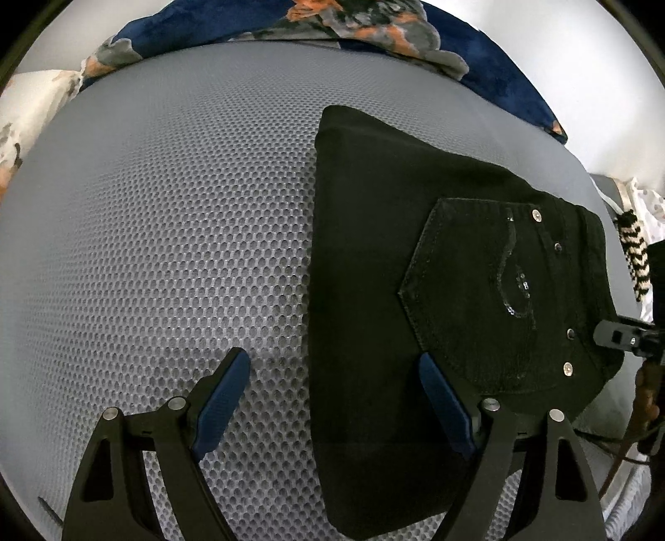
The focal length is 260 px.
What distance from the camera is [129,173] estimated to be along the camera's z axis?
14.0cm

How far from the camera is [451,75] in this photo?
0.947 ft

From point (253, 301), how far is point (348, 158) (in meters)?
0.096

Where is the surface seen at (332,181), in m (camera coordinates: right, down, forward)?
(-0.001, -0.055, 0.135)

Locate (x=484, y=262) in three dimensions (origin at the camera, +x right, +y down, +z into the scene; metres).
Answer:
(0.088, -0.011, 0.132)

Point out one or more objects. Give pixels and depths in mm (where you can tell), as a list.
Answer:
- folded black pants [415, 271]: 126 mm
- grey mesh mattress [166, 249]

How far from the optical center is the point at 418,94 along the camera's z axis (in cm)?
24.1

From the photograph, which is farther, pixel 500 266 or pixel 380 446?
pixel 500 266

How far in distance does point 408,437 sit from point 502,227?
13.9 centimetres

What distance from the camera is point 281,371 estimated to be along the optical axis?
0.119 meters

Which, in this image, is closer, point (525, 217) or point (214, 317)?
point (214, 317)

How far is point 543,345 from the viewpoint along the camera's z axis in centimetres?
11.7

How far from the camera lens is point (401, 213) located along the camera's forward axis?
13.4 centimetres

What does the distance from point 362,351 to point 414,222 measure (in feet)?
0.243

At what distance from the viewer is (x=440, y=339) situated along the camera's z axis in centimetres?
11.7

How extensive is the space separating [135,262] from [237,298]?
72 millimetres

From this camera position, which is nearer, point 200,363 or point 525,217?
point 200,363

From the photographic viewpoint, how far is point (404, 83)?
0.806 ft
